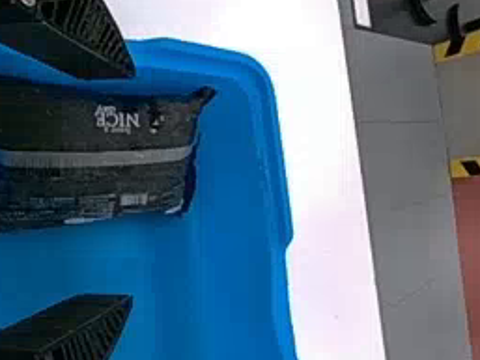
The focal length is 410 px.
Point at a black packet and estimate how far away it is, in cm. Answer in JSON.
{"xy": [90, 150], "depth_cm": 20.1}
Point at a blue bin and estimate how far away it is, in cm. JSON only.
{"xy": [204, 359], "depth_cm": 28.6}
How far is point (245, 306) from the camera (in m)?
0.268
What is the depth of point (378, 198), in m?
1.739
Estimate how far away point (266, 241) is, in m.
0.256
